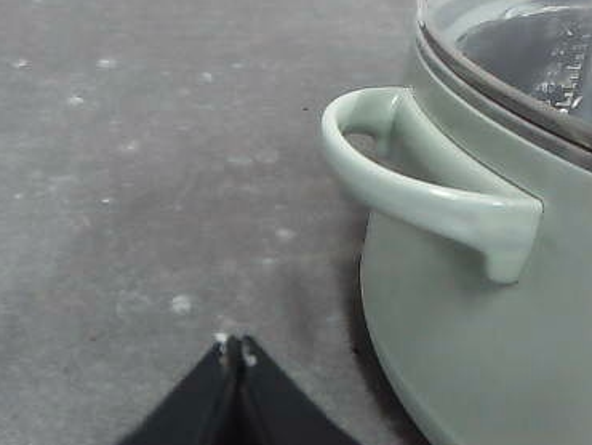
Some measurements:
So how far away from us is the spot at (288, 287) in this picture? -> 0.345 m.
So how far away from us is the spot at (96, 364) in this picture? -> 0.293 m.
So how far away from us is the spot at (133, 176) in this picture? -> 0.420 m.
So how far away from us is the spot at (34, 72) in this picture? -> 0.536 m.
So how far away from us is the spot at (416, 341) in this picture? -> 0.242 m.
So how far away from us is the spot at (325, 349) in this picture? -> 0.311 m.
